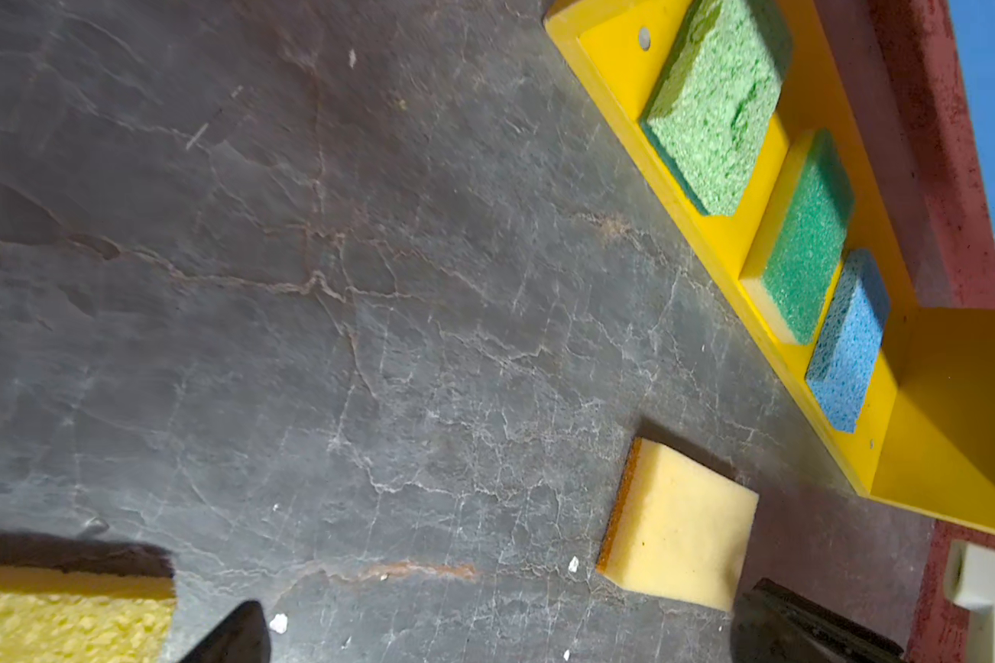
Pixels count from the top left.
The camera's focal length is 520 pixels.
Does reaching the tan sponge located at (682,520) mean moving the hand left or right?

From what I can see, right.

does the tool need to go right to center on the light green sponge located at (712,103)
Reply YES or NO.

YES.

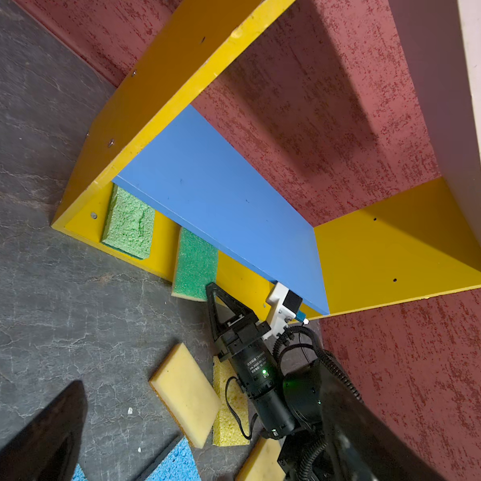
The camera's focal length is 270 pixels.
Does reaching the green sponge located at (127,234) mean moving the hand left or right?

From what I can see, left.

